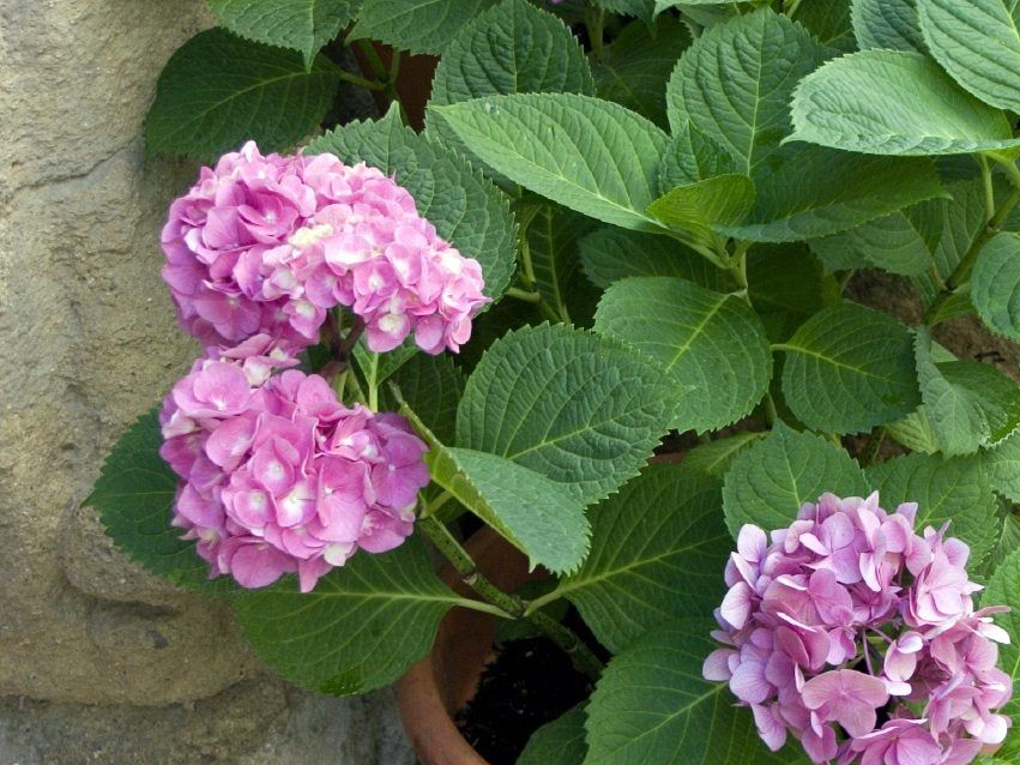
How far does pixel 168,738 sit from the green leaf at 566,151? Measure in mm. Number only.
493
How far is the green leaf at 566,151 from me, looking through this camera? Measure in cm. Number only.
149.2
